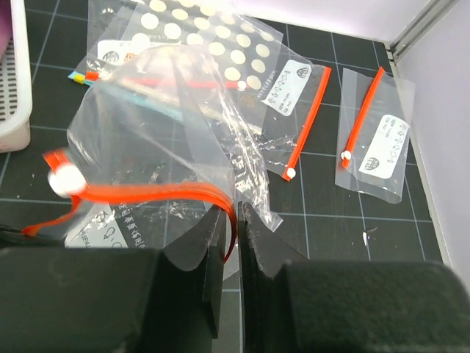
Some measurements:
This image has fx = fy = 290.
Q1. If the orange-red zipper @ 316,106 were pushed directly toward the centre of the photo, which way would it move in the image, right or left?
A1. left

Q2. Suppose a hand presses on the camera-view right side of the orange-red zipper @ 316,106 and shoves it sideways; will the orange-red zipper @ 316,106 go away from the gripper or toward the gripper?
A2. toward the gripper

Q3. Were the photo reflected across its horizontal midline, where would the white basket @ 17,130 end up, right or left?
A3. left

